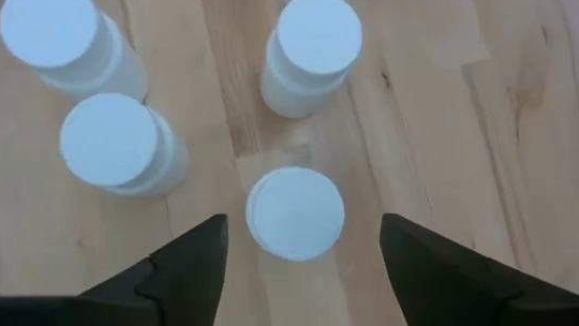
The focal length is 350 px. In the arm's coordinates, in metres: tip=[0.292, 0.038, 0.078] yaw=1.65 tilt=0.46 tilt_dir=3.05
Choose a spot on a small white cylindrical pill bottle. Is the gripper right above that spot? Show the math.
Small white cylindrical pill bottle: pixel (294, 212)
Going straight down, the gripper lands at: (293, 223)
Gap right in the picture ≈ 0.000 m
Gap up in the picture ≈ 0.004 m
Picture right, in the arm's axes = (cos(yaw), sin(yaw)) = (cos(1.65), sin(1.65)) = (-0.079, 0.997)
Picture up, in the arm's axes = (-sin(yaw), cos(yaw)) = (-0.997, -0.079)
Move = gap right · picture right + gap up · picture up = 0.000 · (-0.079, 0.997) + 0.004 · (-0.997, -0.079) = (-0.004, 0.000) m
Target = tip + move = (0.292, 0.038) + (-0.004, 0.000) = (0.288, 0.038) m
Distance to move = √((-0.004)² + 0.000²) = 0.004 m
Lined up (within 0.02 m)? 0.004 < 0.02, so yes
